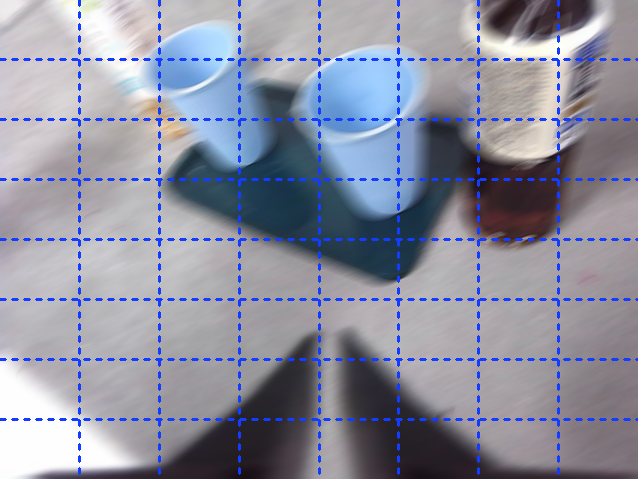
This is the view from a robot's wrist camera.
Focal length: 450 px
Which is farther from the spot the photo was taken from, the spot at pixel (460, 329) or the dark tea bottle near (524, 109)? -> spot at pixel (460, 329)
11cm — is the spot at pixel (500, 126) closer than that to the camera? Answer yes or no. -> no
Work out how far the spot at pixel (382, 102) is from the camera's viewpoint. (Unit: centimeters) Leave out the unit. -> 34.3
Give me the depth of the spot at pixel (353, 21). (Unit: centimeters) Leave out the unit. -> 51.5
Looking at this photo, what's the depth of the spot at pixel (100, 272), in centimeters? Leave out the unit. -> 42.3
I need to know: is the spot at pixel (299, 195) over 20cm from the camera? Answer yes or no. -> yes
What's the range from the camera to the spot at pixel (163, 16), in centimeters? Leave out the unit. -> 63.6
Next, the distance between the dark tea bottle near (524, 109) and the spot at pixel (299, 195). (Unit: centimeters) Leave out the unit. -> 22.7
